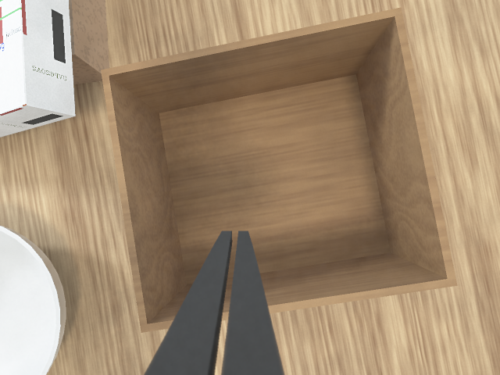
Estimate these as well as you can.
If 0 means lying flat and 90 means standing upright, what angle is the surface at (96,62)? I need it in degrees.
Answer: 90 deg
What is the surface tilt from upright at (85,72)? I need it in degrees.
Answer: 0 deg
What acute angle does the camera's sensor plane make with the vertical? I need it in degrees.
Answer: 85 deg
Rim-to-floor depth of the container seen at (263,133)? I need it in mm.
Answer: 75 mm
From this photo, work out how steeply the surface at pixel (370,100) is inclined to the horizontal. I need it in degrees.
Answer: 90 deg
